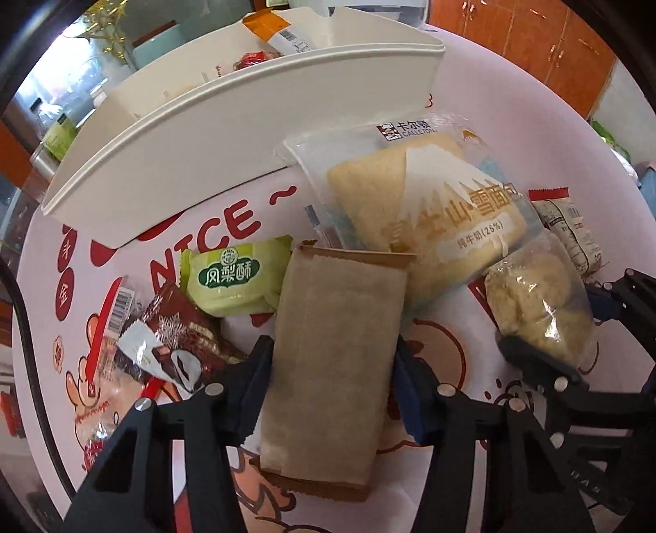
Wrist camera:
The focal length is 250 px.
Question: distance camera the point at (542, 272)
(A) 5.3 centimetres
(B) 9.9 centimetres
Answer: B

Question: From the camera's viewpoint, is the point at (504, 292) closer in than the point at (222, 243)?
(A) Yes
(B) No
Answer: A

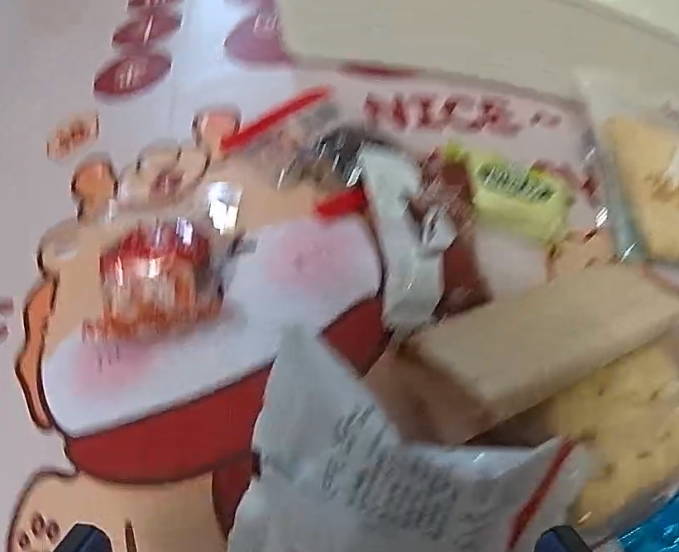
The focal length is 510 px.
Question: distance camera the point at (150, 550)
(A) 9.1 centimetres
(B) 15.5 centimetres
(C) 5.4 centimetres
Answer: B

Question: From the camera's viewpoint, is the point at (71, 454) closer in than the point at (619, 179)?
(A) No
(B) Yes
Answer: B

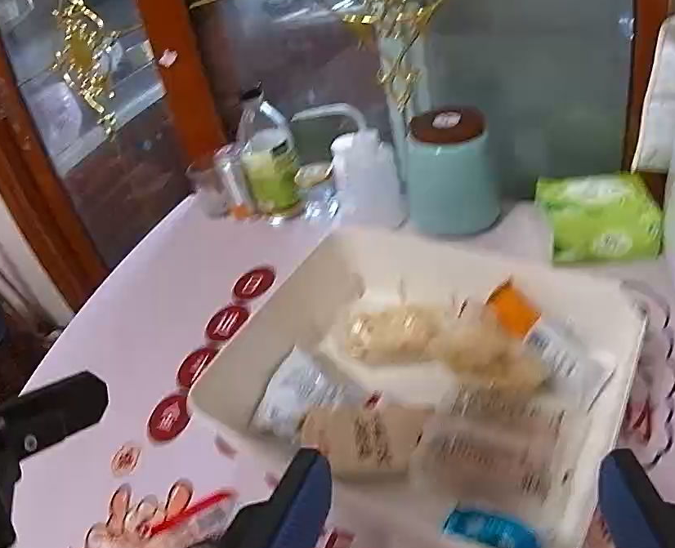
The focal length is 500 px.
Question: distance camera the point at (97, 98)
(A) 28.4 centimetres
(B) 61.0 centimetres
(C) 41.6 centimetres
(D) 89.5 centimetres
Answer: D

Question: From the camera's viewpoint, is the point at (563, 58) closer in than the point at (134, 313)?
(A) Yes
(B) No
Answer: A

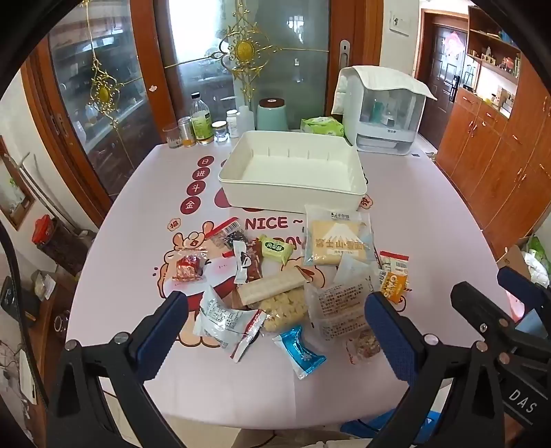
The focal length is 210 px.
Question: distance camera the point at (124, 163)
(A) 86.9 centimetres
(B) 179.2 centimetres
(C) 369.2 centimetres
Answer: A

Question: From the camera's viewpoint, is the point at (413, 240) closer in than the point at (233, 90)?
(A) Yes
(B) No
Answer: A

